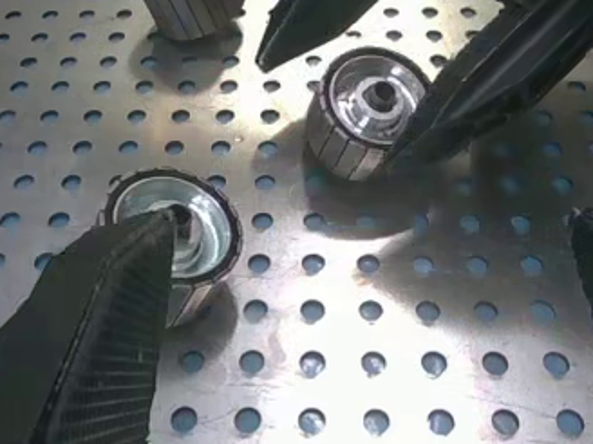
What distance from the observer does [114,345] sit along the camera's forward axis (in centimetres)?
7.8

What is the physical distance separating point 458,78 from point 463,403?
8.0cm

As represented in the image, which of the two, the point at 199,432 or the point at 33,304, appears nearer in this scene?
the point at 33,304

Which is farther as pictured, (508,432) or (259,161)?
(259,161)

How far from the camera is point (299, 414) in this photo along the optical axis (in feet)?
0.557

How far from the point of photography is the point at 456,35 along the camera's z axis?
0.262m

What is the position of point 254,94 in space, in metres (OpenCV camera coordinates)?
(-0.015, -0.044, 0.242)

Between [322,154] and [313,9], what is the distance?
0.148 ft

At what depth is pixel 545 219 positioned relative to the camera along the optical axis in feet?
0.674

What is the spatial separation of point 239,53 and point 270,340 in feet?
0.393

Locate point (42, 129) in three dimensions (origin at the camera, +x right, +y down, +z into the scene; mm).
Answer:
(-84, -31, 233)

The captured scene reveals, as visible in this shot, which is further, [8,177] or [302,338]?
[8,177]

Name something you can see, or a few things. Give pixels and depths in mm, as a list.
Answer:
- central roller (208, 246): 175 mm

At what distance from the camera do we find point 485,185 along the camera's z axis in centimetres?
21.4

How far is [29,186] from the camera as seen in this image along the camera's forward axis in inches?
8.52

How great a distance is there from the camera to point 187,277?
0.548 feet

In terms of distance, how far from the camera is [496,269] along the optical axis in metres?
0.195

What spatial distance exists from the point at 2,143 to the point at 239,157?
7.8 centimetres
